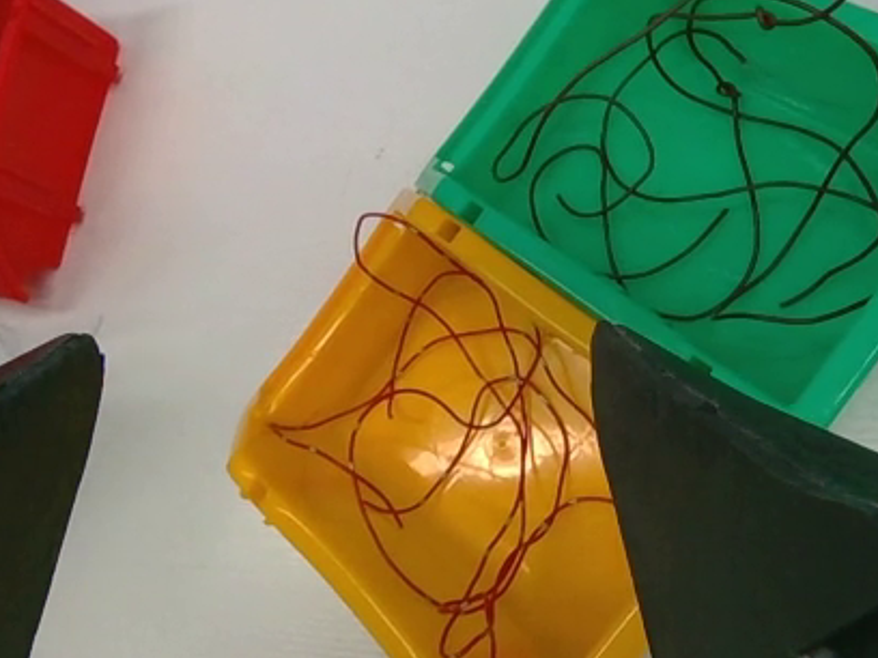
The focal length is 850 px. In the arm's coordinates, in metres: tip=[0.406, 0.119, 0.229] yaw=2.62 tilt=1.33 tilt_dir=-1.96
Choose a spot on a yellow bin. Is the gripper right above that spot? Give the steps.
Yellow bin: pixel (532, 566)
Where the gripper would land: (609, 487)
Error right in the picture: about -0.030 m
Error up in the picture: about -0.026 m
Picture right, in the arm's axes = (cos(yaw), sin(yaw)) = (cos(2.62), sin(2.62)) = (-0.867, 0.498)
Picture up, in the arm's axes = (-sin(yaw), cos(yaw)) = (-0.498, -0.867)
Move = error right * picture right + error up * picture up = -0.030 * (-0.867, 0.498) + (-0.026) * (-0.498, -0.867) = (0.039, 0.008) m
Target = tip + move = (0.406, 0.119) + (0.039, 0.008) = (0.445, 0.127) m
Distance to move = sqrt(0.039^2 + 0.008^2) = 0.040 m
Lined up (within 0.02 m)? 0.040 >= 0.02, so no
